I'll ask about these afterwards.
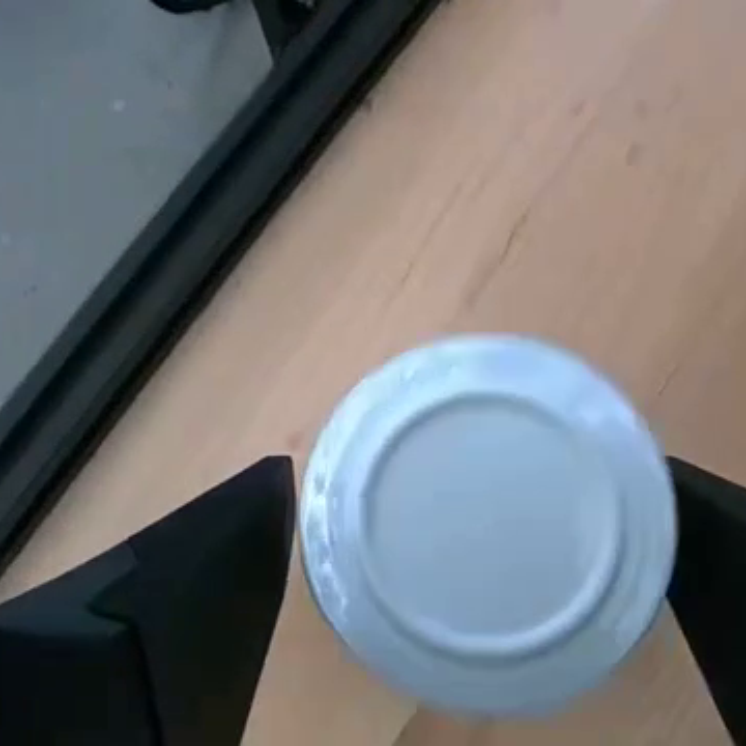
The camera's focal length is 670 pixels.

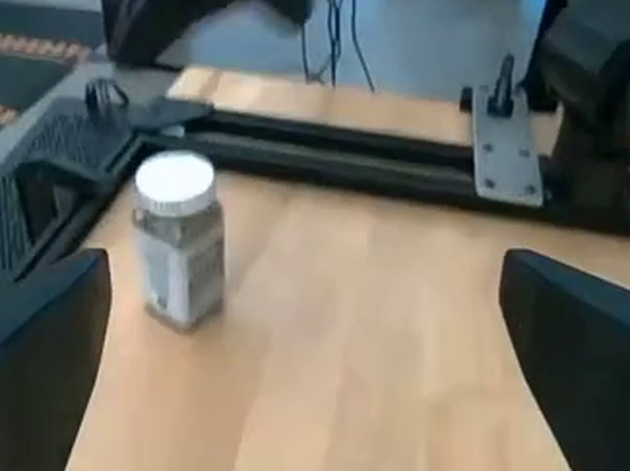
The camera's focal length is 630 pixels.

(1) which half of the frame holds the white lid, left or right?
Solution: left
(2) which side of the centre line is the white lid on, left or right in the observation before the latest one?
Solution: right
